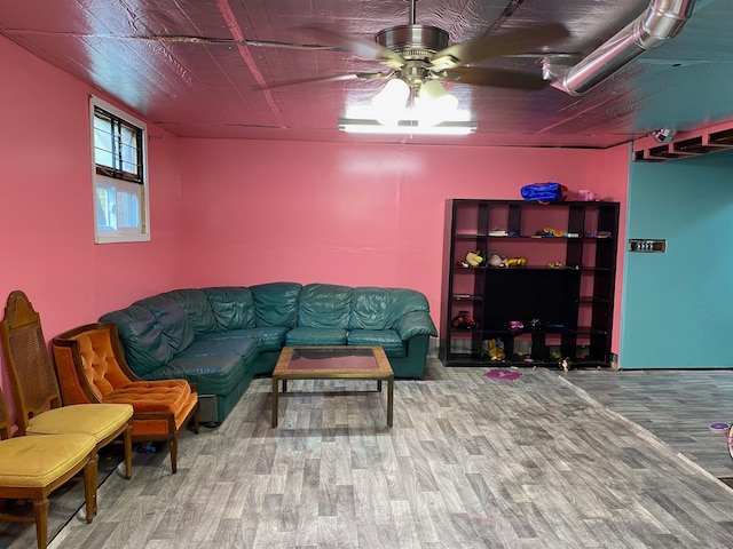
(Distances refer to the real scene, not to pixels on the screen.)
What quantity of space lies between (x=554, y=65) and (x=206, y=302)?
3944 mm

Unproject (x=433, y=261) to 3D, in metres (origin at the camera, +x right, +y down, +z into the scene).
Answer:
(0.82, -0.16, 5.83)

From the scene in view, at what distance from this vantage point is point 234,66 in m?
2.94

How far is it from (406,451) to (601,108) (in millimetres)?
3002

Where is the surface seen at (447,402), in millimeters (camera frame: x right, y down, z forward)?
(722, 1142, 4277)

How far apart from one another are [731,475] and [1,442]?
4144 millimetres

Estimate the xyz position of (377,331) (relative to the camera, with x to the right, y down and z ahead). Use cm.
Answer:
(12, 62, 525)

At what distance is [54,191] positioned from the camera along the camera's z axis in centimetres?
308

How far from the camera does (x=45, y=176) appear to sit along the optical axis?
298 cm

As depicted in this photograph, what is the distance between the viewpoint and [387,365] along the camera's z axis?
3801 mm

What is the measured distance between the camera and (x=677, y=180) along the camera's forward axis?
524 cm

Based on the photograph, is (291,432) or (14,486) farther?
(291,432)

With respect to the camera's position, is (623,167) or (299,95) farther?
(623,167)

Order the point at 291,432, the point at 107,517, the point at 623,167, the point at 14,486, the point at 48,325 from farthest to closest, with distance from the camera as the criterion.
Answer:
the point at 623,167 > the point at 291,432 > the point at 48,325 > the point at 107,517 > the point at 14,486

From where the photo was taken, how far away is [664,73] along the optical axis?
2.88 m

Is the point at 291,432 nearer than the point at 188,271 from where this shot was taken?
Yes

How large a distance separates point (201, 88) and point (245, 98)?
374 millimetres

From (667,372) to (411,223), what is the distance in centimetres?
330

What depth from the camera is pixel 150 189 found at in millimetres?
4738

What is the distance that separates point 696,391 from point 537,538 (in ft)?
10.7

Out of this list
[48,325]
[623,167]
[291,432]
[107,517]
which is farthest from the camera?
[623,167]

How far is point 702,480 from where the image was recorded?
2961mm

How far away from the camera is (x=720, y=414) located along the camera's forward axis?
4047 millimetres
